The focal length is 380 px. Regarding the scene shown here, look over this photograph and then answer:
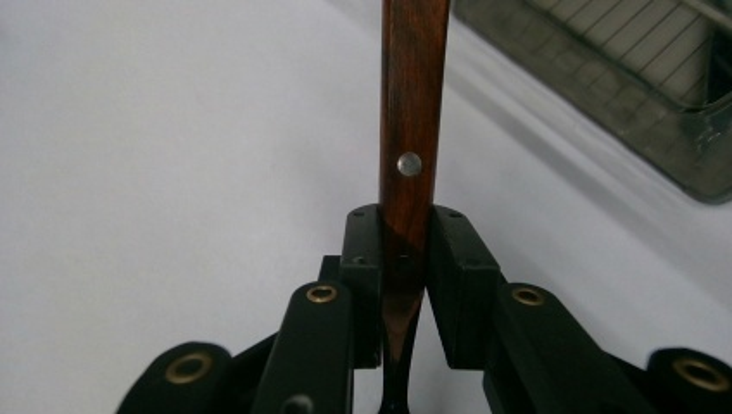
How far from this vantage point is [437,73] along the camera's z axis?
77 millimetres

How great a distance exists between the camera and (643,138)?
151mm

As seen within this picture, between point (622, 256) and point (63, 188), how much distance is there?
0.25 m

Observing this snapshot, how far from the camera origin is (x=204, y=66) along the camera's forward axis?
194 mm

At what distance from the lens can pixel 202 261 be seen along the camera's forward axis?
0.16 meters

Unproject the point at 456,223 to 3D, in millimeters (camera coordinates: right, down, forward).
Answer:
(20, 4, 84)

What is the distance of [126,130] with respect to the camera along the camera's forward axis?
0.19 metres

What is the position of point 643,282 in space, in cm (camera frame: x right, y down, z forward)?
(10.5, 2.8, 14.1)

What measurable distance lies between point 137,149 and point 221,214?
59 mm

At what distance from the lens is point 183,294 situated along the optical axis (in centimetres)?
15.6

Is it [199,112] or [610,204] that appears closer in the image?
[610,204]

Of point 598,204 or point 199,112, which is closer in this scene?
point 598,204

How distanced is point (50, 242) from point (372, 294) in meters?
0.17

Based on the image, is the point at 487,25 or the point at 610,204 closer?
the point at 610,204

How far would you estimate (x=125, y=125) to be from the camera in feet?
0.61

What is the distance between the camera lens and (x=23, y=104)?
0.20 meters

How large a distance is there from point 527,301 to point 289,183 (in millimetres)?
123

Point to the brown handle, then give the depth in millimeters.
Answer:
(413, 130), 80 millimeters
